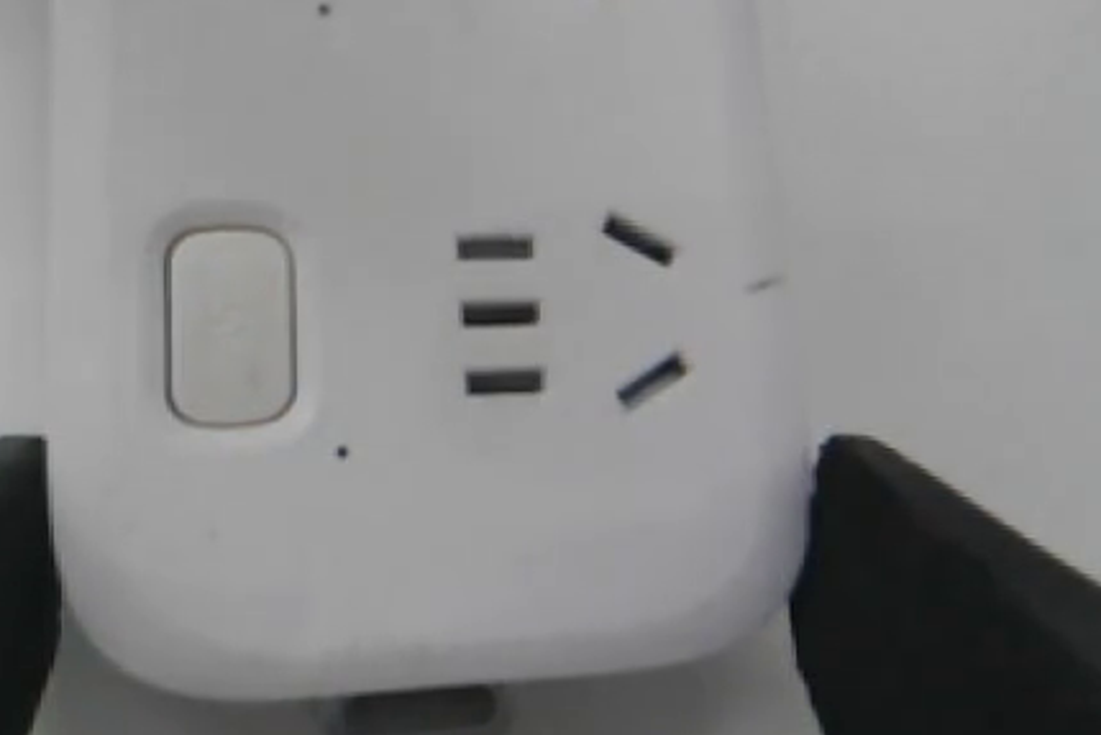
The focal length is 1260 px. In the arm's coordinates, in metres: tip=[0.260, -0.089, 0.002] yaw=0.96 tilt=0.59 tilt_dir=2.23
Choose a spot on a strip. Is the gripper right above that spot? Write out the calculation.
Strip: at (408, 505)
Where the gripper would land: (443, 578)
Gap right in the image ≈ -0.005 m
Gap up in the image ≈ 0.006 m
Image right, in the arm's axes = (cos(yaw), sin(yaw)) = (cos(0.96), sin(0.96)) = (0.574, 0.819)
Image up, in the arm's axes = (-sin(yaw), cos(yaw)) = (-0.819, 0.574)
Move = gap right × image right + gap up × image up = -0.005 × (0.574, 0.819) + 0.006 × (-0.819, 0.574) = (-0.008, -0.001) m
Target = tip + move = (0.260, -0.089) + (-0.008, -0.001) = (0.252, -0.090) m
Length of the move = √((-0.008)² + (-0.001)²) = 0.008 m
Lined up (within 0.02 m)? 0.008 < 0.02, so yes
